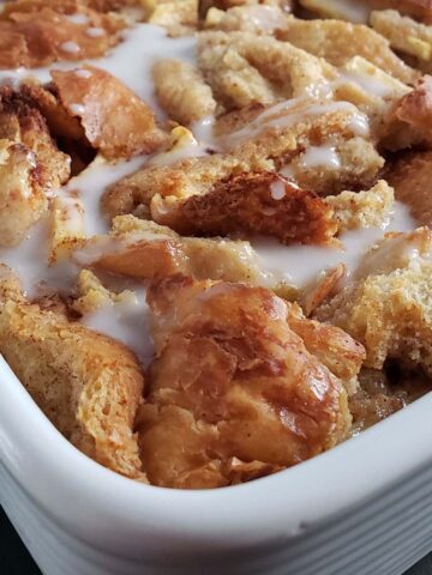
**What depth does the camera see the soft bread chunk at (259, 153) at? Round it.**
Its depth is about 36 cm.

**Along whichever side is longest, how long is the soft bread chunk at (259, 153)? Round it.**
Best guess, 7 cm.

